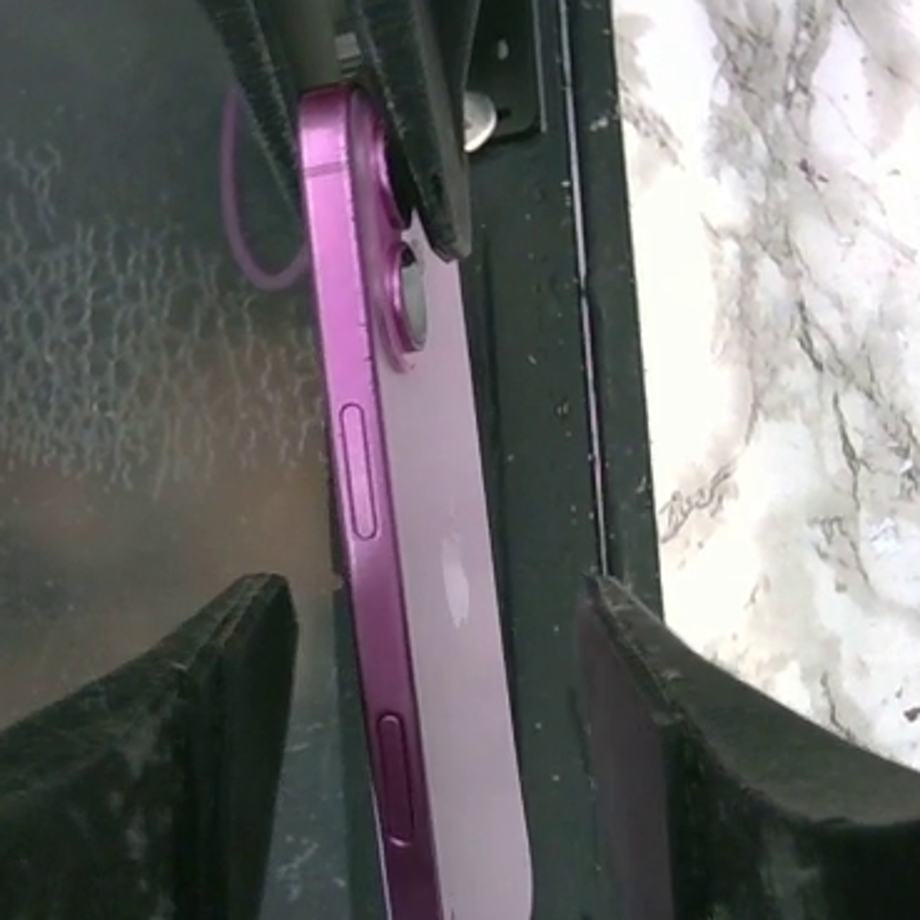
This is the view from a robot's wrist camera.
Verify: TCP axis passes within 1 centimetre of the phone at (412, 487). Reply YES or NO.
NO
